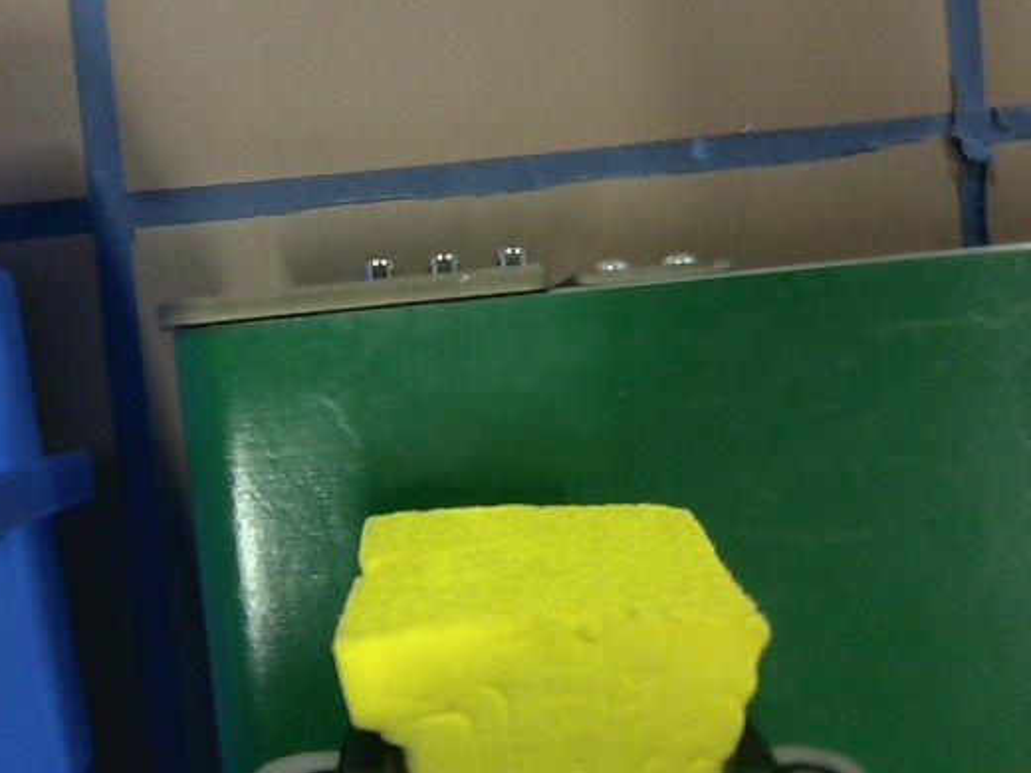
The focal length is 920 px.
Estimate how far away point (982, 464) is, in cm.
19.1
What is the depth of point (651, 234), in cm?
25.7
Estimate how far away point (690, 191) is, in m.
0.257
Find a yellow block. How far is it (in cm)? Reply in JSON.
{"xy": [554, 659], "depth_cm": 12.7}
